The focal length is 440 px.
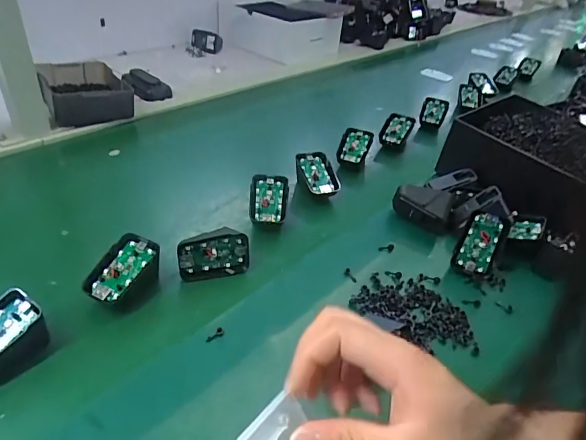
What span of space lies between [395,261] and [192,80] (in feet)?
2.030

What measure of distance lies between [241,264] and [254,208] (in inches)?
3.12

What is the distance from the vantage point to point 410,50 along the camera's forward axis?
1.216 metres

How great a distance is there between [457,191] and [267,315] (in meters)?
0.294

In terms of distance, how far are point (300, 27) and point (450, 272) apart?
0.639 meters

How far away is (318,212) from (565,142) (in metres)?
0.349

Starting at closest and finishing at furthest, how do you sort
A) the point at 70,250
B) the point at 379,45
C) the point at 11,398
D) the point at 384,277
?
the point at 11,398, the point at 384,277, the point at 70,250, the point at 379,45

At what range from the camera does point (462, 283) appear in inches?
18.48

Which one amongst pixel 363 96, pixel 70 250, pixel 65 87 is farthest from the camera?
pixel 363 96

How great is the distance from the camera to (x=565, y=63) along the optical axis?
124.0 cm

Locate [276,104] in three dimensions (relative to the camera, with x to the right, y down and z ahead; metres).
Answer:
(-0.031, -0.215, 0.820)

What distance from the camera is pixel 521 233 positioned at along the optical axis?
50.2 cm

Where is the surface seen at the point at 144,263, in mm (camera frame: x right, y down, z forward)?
(-138, 41, 410)

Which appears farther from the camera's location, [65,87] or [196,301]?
[65,87]

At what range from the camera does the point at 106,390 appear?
0.335 meters

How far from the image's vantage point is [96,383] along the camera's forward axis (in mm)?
337

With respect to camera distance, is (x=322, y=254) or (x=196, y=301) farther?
(x=322, y=254)

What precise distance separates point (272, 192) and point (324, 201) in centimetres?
7.9

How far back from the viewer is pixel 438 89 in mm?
1093

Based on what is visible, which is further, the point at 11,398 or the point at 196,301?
the point at 196,301

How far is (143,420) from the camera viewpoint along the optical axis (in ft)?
1.058

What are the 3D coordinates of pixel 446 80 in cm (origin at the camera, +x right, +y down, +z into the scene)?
(37.5, -34.2, 107.7)

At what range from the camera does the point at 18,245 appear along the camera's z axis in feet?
2.019
